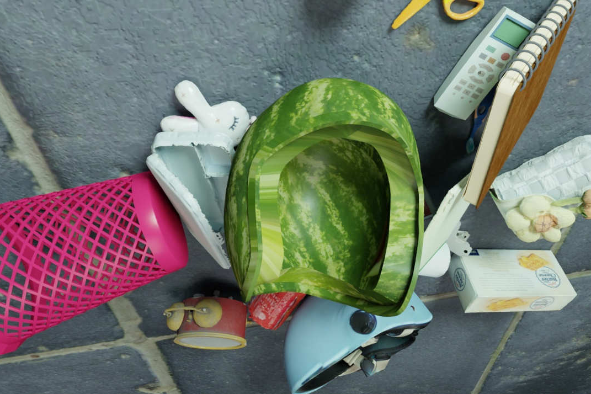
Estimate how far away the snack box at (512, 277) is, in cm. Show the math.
Opposite edges: (452, 283), (569, 279)
Real size ≈ 21.2 cm
Size in the image = √((569 - 452)² + (283 - 279)²) = 117 px
Focal length ≈ 510 px
Depth = focal length · real size / size in the image = 510 · 21.2 / 117 = 92.4 cm
